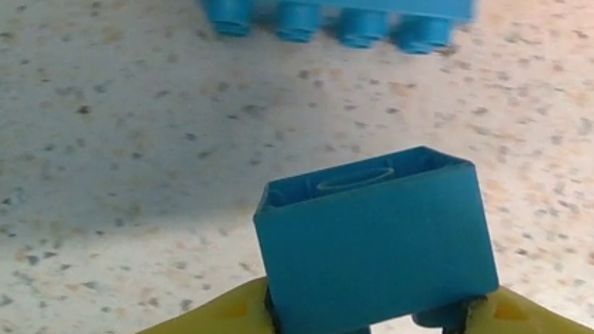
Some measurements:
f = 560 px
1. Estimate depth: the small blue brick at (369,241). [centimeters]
Close to 8.2 cm.
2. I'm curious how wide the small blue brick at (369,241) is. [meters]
I'd put it at 0.033 m.
